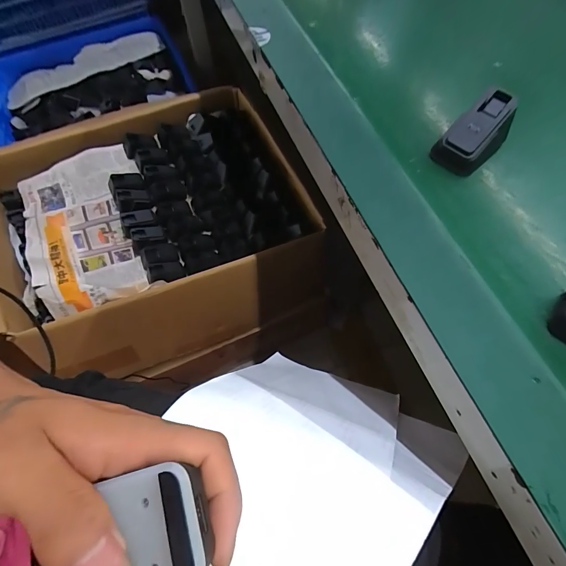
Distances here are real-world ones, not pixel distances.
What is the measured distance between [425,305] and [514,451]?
0.334 feet

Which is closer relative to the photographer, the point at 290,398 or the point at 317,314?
the point at 290,398

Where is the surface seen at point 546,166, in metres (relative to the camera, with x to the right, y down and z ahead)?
(0.877, -0.387, 1.096)

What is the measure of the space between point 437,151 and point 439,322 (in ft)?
0.508

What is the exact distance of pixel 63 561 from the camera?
109mm

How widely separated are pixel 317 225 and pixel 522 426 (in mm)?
510

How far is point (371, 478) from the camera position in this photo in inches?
9.46

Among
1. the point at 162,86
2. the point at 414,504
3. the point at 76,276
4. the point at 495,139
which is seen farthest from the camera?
the point at 162,86

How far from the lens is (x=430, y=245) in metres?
0.253

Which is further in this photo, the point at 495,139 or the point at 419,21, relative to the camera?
the point at 419,21

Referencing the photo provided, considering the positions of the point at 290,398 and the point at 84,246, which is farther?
the point at 84,246

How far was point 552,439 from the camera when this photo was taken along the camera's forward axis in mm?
199

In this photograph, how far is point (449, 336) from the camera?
0.229 meters

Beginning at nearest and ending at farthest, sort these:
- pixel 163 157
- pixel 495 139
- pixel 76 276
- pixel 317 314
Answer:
pixel 495 139 → pixel 76 276 → pixel 163 157 → pixel 317 314

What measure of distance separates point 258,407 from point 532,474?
0.190 metres

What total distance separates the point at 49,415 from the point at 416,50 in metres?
1.467

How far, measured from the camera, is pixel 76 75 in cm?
108.9

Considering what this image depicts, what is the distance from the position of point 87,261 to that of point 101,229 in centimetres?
7.4

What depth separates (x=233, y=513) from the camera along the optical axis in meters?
0.133

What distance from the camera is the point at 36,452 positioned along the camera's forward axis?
0.404ft

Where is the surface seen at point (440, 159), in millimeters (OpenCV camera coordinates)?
(139, -109, 289)

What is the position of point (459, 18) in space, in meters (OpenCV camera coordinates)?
(0.577, -0.862, 1.074)

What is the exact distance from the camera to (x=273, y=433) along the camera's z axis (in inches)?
10.54
